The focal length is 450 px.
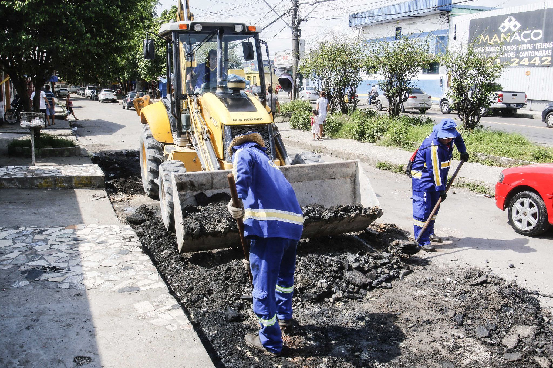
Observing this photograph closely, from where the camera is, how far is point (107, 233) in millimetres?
6246

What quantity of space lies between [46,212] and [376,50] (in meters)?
12.4

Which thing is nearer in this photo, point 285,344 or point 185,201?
point 285,344

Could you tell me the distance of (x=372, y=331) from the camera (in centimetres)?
417

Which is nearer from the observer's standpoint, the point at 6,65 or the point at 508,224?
the point at 508,224

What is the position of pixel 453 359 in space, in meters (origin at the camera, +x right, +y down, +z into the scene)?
(1.47, 1.46, 3.75)

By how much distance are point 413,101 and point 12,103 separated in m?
21.0

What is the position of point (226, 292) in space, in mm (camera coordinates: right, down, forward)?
(-533, 1155, 4797)

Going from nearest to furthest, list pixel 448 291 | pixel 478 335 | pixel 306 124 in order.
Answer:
1. pixel 478 335
2. pixel 448 291
3. pixel 306 124

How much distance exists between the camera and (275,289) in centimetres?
379

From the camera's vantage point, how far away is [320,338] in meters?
4.03

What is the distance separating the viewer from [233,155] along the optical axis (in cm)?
384

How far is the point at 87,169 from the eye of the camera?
9.57 meters

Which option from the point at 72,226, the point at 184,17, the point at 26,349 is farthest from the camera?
the point at 184,17

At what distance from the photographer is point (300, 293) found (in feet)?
16.0

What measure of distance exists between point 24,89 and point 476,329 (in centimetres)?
1233

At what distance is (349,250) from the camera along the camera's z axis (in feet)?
19.7

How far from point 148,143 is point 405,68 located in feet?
33.5

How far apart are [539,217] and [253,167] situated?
486 centimetres

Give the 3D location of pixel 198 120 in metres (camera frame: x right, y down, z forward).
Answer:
(-1.20, -0.98, 6.97)

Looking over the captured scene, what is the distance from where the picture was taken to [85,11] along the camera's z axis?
34.1 ft

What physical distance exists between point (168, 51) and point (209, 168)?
2502 millimetres
